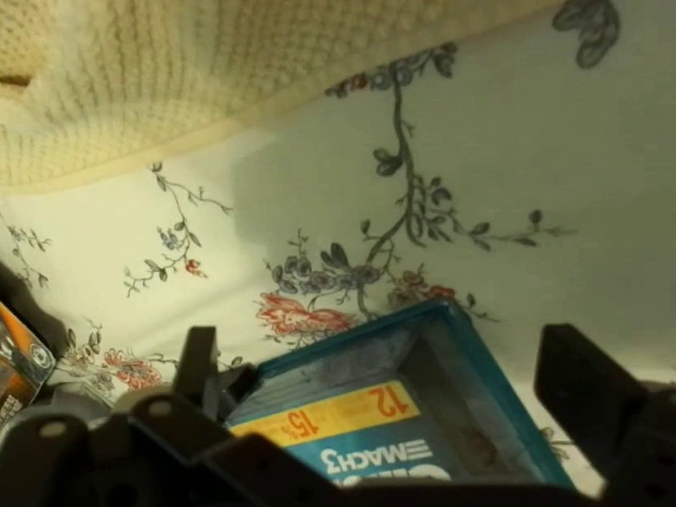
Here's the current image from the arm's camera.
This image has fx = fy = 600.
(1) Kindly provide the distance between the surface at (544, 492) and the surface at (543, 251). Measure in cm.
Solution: 9.0 cm
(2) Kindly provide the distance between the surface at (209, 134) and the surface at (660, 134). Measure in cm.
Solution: 12.6 cm
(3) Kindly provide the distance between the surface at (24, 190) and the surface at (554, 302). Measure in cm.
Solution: 21.5 cm
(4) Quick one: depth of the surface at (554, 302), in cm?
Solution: 18.2 cm, roughly.
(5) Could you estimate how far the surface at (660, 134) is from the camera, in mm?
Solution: 148 mm from the camera.
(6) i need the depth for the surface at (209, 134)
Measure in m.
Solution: The depth is 0.196 m.
